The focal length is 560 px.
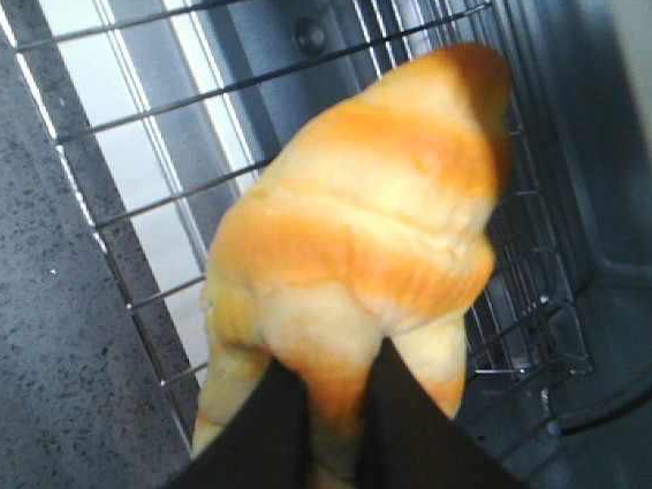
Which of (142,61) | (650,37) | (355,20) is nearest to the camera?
(650,37)

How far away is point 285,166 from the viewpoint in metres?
0.109

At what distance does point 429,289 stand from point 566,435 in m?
0.169

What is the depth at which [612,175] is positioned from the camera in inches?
11.46

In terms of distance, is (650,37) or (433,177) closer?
(650,37)

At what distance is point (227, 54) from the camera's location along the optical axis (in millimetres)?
196

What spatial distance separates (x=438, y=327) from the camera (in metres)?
0.111

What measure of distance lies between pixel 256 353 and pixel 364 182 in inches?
1.47

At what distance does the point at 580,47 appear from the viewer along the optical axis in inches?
10.78

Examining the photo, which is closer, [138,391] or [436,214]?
[436,214]

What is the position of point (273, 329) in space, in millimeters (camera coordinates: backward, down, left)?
(-96, 14, 9)

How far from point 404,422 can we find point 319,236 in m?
0.035

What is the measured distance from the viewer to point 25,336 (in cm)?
19.9

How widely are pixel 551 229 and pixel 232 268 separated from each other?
233 millimetres

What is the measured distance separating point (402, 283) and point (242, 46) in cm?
14.0

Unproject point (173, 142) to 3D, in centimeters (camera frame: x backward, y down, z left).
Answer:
(-18.4, -3.3, 5.0)

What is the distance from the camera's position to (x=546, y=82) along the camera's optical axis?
285 mm

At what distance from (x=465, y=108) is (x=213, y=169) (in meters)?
0.105

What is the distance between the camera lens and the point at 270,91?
0.210 metres

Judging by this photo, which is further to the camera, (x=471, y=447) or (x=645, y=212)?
(x=645, y=212)

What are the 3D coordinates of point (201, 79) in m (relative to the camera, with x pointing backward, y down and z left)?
(-0.185, -0.054, 0.041)

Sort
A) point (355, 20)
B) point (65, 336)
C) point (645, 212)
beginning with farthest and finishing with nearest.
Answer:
point (645, 212), point (355, 20), point (65, 336)

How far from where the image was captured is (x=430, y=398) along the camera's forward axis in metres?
0.088
